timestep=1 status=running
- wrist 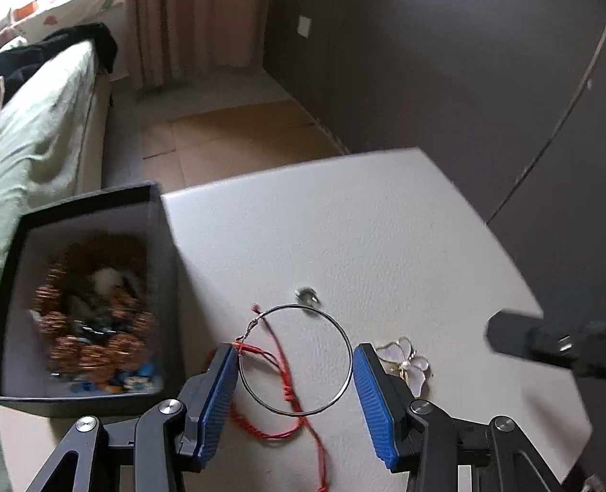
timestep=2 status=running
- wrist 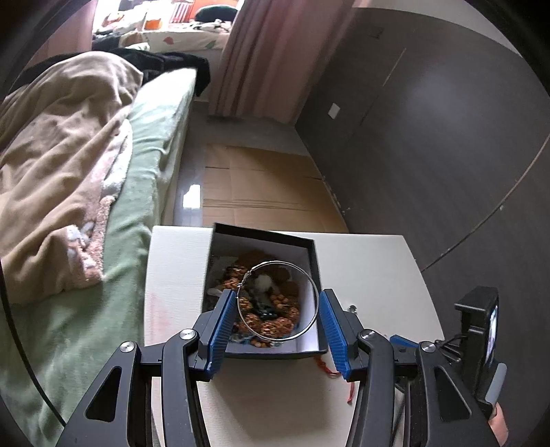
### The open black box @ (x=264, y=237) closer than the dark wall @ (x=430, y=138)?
yep

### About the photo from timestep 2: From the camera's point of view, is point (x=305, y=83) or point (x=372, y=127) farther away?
Point (x=305, y=83), it's more distant.

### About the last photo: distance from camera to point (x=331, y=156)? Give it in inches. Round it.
45 in.

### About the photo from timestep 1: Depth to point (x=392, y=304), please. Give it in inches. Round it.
Point (x=392, y=304) sits about 7 in away.

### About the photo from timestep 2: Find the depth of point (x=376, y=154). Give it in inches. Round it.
It's 33 in away.

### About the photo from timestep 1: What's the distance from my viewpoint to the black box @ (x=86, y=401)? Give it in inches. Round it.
About 3 in.

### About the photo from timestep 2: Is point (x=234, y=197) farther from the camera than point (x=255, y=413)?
yep

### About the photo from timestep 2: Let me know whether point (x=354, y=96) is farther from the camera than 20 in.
yep

